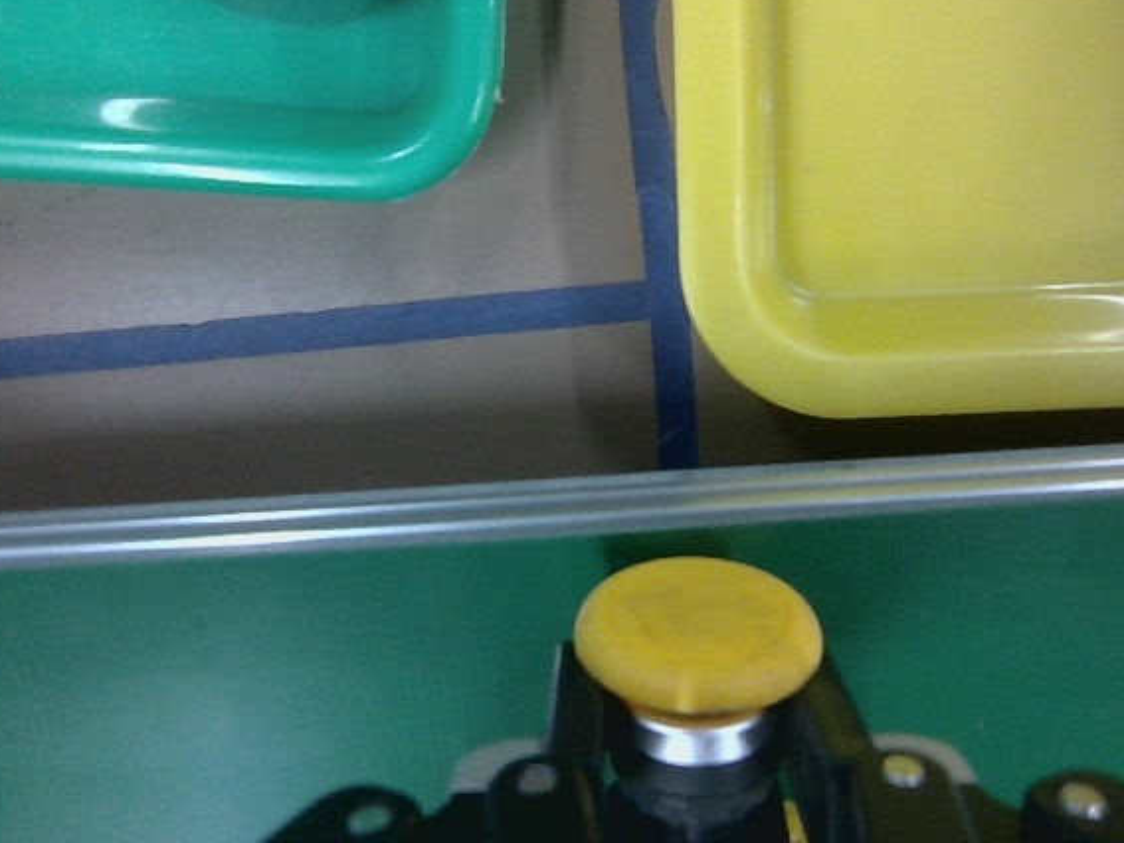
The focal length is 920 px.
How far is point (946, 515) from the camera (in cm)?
16.5
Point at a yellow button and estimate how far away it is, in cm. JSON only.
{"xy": [691, 636], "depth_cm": 14.4}
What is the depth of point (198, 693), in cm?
17.0
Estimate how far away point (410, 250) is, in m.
0.227
